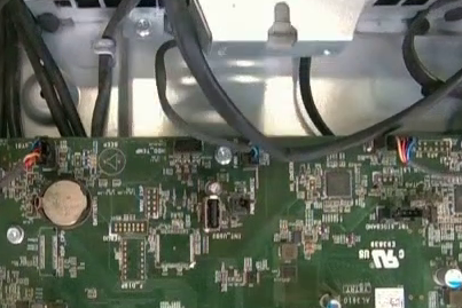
Grasp planning: width of the coin battery at pixel (65, 205)? Reply in plain English.
=> My estimate is 20 millimeters.
What's the camera depth reading for the motherboard at pixel (183, 250)? Reply in plain English.
=> It's roughly 204 millimeters from the lens.
Give me the range from the camera to the coin battery at pixel (65, 205). Reply in plain English.
=> Looks like 200 millimeters.
